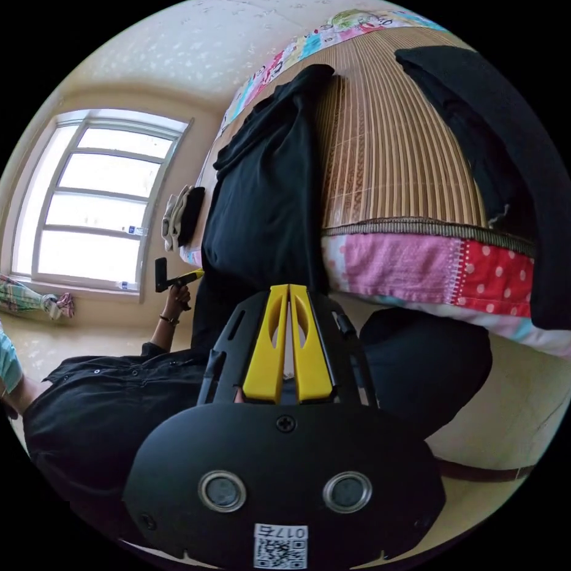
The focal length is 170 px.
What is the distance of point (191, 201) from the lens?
0.851m

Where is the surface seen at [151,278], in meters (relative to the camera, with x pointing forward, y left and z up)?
(1.481, 1.422, 0.086)

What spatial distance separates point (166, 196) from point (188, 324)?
1.468m

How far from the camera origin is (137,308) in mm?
1454

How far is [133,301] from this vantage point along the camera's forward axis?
141.7 cm

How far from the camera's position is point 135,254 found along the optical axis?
4.514 ft

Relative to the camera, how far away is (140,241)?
135.1 centimetres

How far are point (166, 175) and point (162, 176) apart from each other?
0.253 ft

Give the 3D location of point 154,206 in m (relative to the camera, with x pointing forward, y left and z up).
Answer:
(1.308, 1.300, 0.793)

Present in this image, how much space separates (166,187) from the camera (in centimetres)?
131.1

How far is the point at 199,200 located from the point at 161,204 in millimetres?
913

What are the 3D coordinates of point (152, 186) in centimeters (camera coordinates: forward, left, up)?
(134.0, 144.3, 108.5)

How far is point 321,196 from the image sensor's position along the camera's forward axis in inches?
8.62

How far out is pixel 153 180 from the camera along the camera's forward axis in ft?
4.358

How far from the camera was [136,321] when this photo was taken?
1.470 meters
